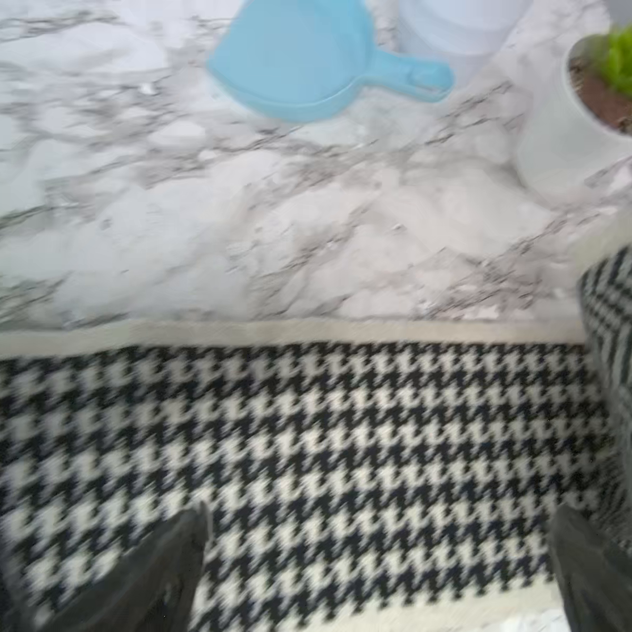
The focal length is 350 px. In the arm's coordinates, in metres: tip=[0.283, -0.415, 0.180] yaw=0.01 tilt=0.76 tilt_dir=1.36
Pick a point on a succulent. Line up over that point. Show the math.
Succulent: pixel (620, 82)
Where the gripper would land: (321, 463)
Offset right in the image ~ 0.199 m
Offset up in the image ~ 0.249 m
Image right, in the arm's axes = (cos(yaw), sin(yaw)) = (cos(0.01), sin(0.01)) = (1.000, 0.010)
Image up, in the arm's axes = (-sin(yaw), cos(yaw)) = (-0.010, 1.000)
Move = offset right * image right + offset up * image up = 0.199 * (1.000, 0.010) + 0.249 * (-0.010, 1.000) = (0.197, 0.251) m
Goal = tip + move = (0.283, -0.415) + (0.197, 0.251) = (0.480, -0.164) m
Distance to move = sqrt(0.197**2 + 0.251**2) = 0.319 m
Already lined up (within 0.02 m)? 0.319 >= 0.02, so no
